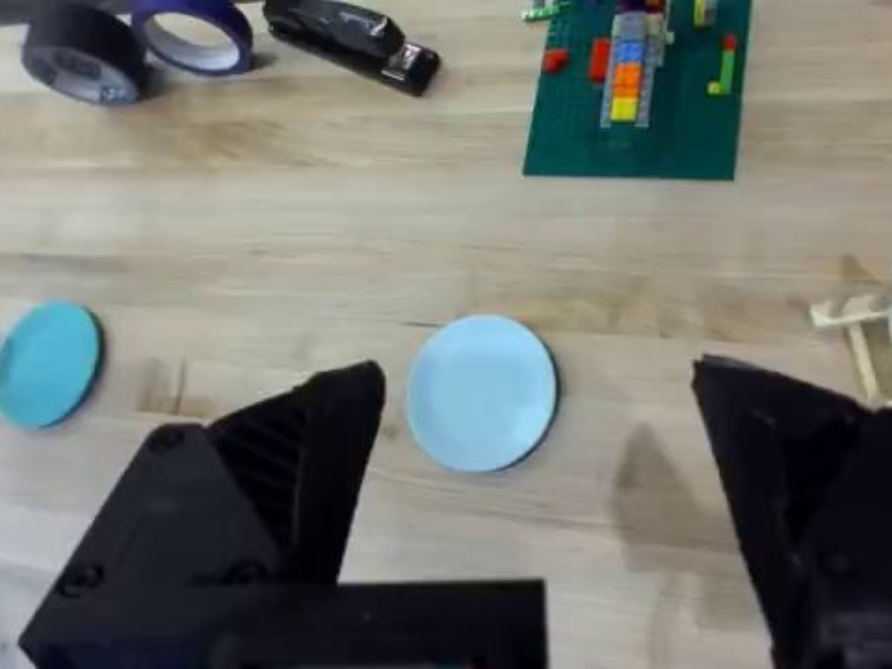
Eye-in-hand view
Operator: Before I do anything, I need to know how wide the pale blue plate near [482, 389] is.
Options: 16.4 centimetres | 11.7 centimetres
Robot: 11.7 centimetres
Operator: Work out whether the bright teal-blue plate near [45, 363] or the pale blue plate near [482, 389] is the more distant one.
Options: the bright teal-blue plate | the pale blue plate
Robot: the bright teal-blue plate
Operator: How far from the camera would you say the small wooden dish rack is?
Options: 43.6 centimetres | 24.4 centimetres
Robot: 43.6 centimetres
